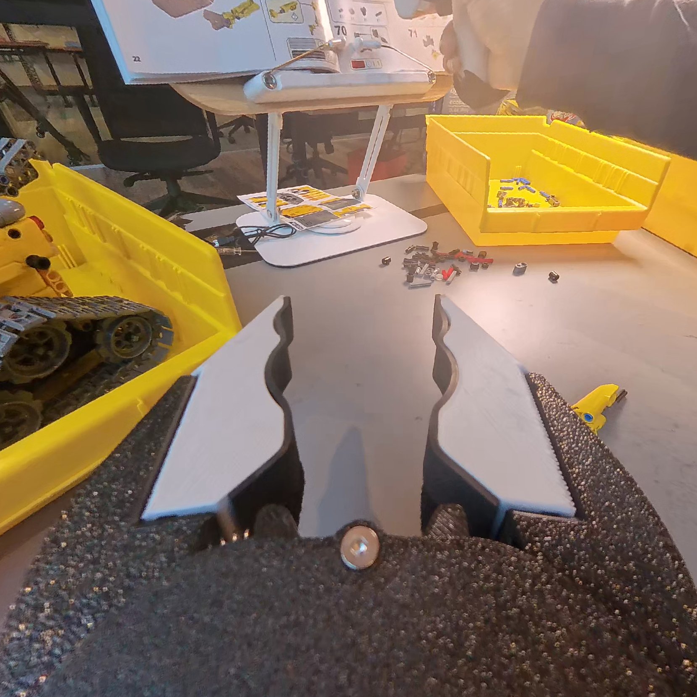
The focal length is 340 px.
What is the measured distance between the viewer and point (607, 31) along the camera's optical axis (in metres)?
0.22

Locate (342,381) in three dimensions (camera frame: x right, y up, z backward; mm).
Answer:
(-3, -24, -253)

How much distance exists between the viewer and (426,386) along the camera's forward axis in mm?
248

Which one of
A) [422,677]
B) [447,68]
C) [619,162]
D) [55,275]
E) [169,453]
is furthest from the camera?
[619,162]

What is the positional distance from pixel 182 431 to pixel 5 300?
19.1cm

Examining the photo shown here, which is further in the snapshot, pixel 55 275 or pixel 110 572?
pixel 55 275

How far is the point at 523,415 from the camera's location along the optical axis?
0.08 metres

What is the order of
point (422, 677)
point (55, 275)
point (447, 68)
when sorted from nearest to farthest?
point (422, 677) < point (55, 275) < point (447, 68)

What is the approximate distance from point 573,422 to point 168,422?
0.09 meters

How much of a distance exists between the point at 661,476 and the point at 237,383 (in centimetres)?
24.7

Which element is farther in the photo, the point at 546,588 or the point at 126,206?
the point at 126,206

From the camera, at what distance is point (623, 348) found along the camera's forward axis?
273 millimetres

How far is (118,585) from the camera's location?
55 millimetres

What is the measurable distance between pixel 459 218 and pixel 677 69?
9.83 inches

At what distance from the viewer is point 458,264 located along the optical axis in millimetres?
378

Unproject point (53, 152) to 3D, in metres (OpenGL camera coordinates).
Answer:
(-2.467, 1.653, -2.926)

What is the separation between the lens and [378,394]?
0.24 m

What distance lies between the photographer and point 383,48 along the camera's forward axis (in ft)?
1.07

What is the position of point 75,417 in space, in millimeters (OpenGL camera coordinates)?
(-129, -33, -171)

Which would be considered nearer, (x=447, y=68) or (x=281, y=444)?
(x=281, y=444)

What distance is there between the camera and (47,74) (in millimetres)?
3207

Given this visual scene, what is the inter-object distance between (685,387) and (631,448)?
0.292 feet

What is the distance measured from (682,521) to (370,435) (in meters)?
0.17
